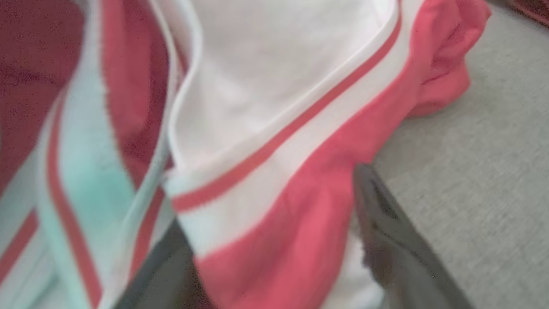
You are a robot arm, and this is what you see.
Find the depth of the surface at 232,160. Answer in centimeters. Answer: 8.5
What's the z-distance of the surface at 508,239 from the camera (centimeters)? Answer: 12.0
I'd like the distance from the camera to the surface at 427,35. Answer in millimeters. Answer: 127
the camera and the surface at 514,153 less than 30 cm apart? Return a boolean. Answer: true
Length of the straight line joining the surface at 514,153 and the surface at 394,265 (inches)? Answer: 4.5
